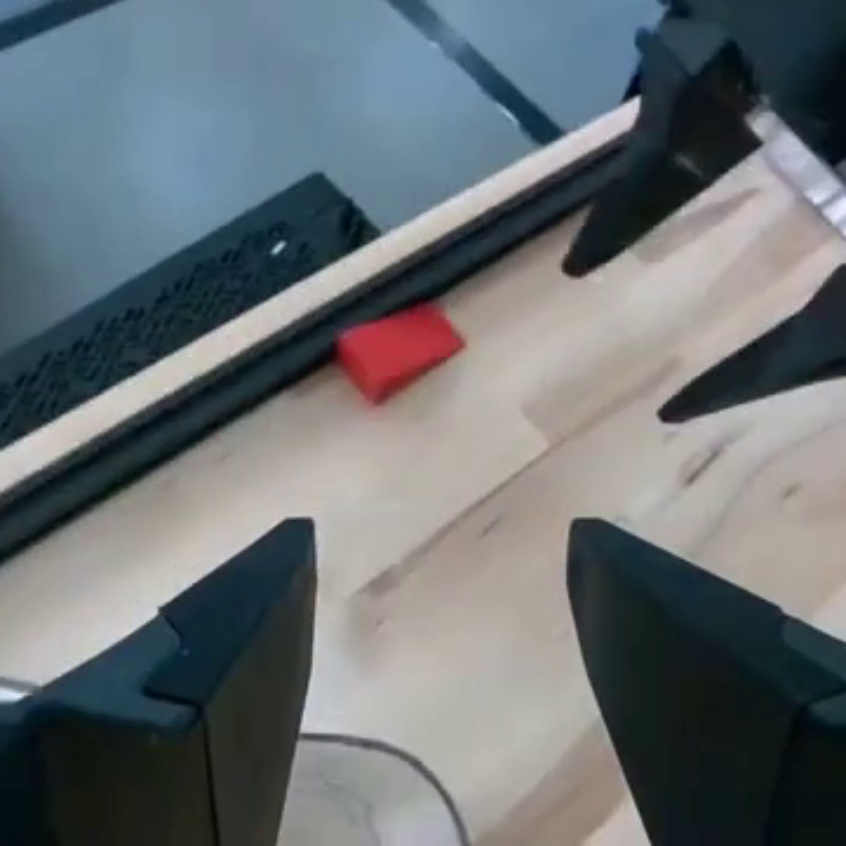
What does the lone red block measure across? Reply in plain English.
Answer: The real width of the lone red block is roughly 32 millimetres.
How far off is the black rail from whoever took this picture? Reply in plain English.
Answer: The distance from the camera to the black rail is 320 millimetres.
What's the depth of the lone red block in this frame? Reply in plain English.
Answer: From the viewpoint of this photo, the lone red block is 353 millimetres away.
